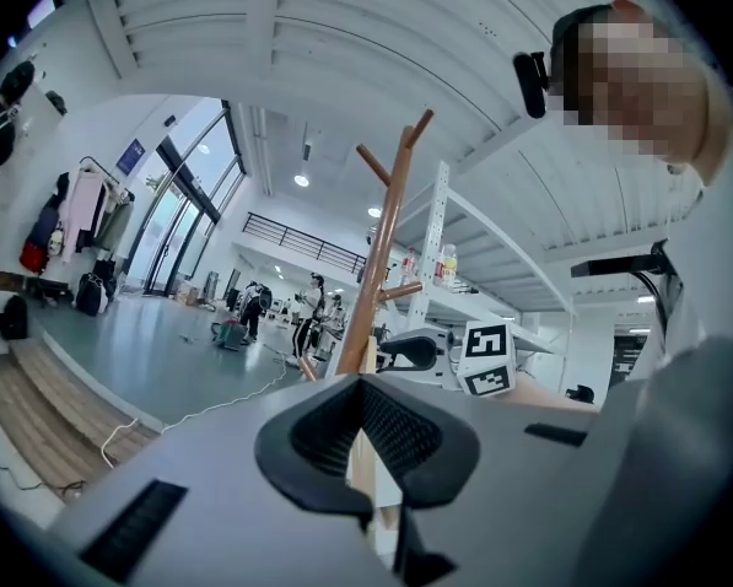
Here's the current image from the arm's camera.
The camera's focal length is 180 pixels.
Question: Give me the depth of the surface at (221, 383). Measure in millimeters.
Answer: around 1427mm

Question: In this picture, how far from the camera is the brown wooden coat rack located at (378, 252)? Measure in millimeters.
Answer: around 262mm

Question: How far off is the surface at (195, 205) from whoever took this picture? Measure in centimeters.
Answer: around 278.2cm

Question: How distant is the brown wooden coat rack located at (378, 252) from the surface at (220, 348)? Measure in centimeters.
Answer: around 301.1cm

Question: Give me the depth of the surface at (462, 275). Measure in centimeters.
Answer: around 138.3cm

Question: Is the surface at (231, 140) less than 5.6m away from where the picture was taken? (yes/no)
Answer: yes

